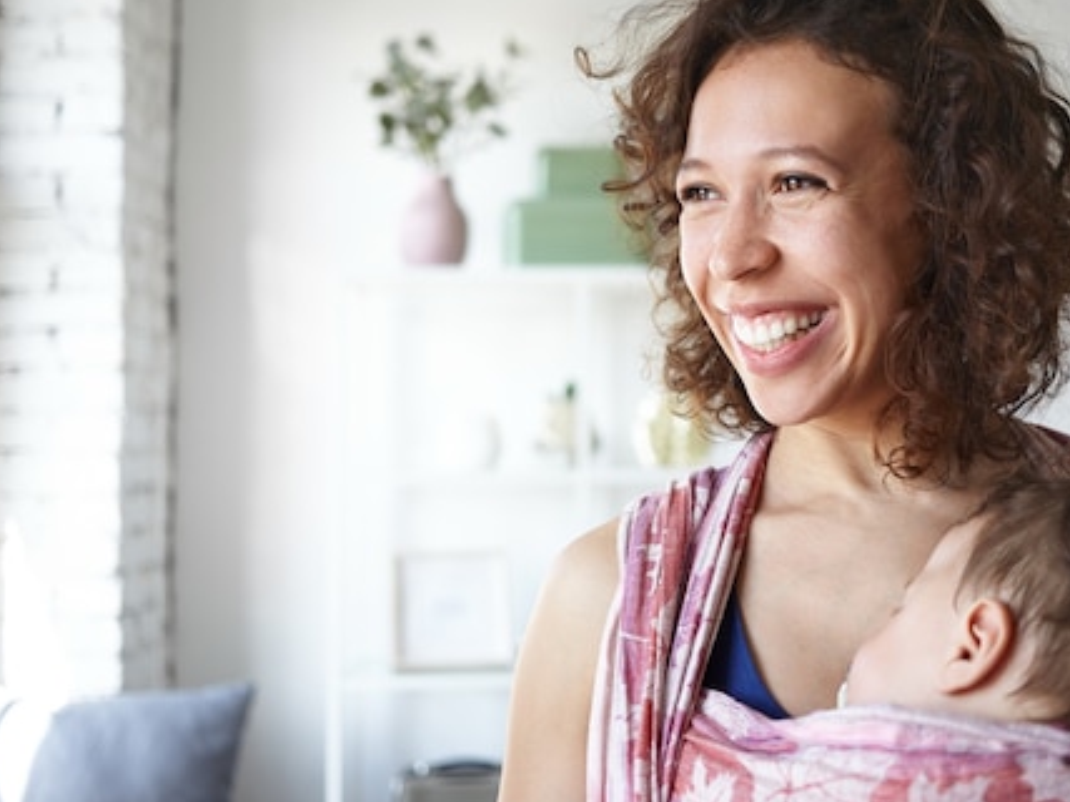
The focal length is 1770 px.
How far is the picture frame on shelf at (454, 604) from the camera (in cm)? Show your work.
Edge pixels: (454, 550), (454, 671)
Actual size ~ 26.5 cm
Apparent size = 671 - 550 = 121 px
Distance = focal length * actual size / apparent size = 1770 * 26.5 / 121 = 387.6 cm
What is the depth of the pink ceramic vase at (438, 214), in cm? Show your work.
Edge pixels: (435, 173), (435, 267)
Actual size ~ 20.1 cm
Apparent size = 267 - 173 = 94 px
Distance = focal length * actual size / apparent size = 1770 * 20.1 / 94 = 378.5 cm
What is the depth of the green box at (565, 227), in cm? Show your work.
Edge pixels: (505, 243), (636, 244)
Actual size ~ 28.4 cm
Apparent size = sqrt((636 - 505)**2 + (244 - 243)**2) = 131 px
Distance = focal length * actual size / apparent size = 1770 * 28.4 / 131 = 383.7 cm
